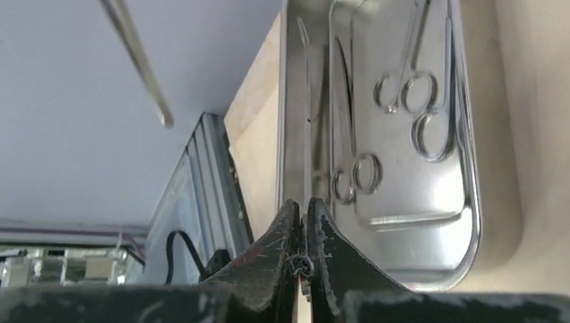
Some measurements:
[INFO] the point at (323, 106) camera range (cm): 32.2
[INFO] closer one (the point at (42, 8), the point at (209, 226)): point at (42, 8)
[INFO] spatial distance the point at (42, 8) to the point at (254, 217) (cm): 30.5
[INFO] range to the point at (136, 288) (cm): 3.6
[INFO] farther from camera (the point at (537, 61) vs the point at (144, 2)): point at (144, 2)
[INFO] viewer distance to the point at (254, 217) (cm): 41.3
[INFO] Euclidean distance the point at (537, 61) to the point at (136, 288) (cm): 20.7
